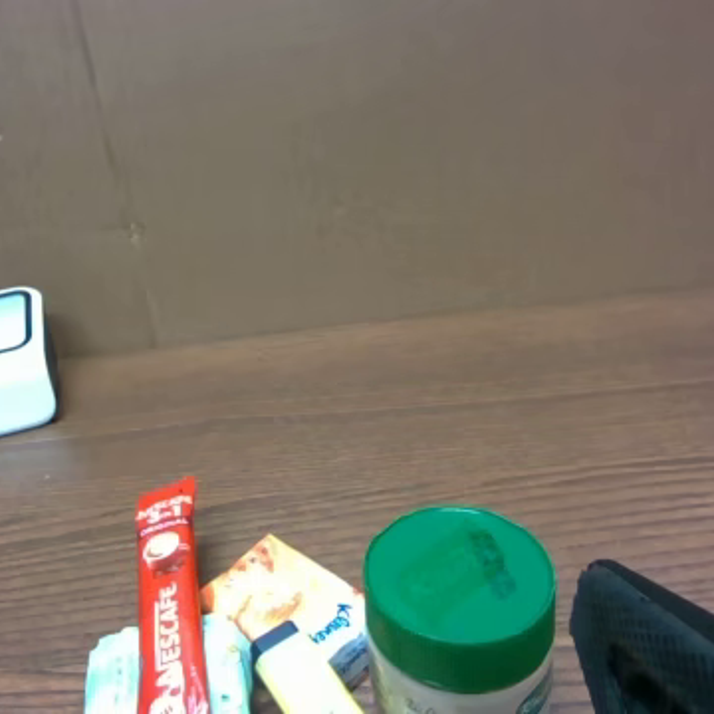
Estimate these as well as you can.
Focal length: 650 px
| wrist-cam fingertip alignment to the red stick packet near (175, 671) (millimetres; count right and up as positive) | (-37, -147) |
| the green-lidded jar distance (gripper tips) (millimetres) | 146 |
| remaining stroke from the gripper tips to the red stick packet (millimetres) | 105 |
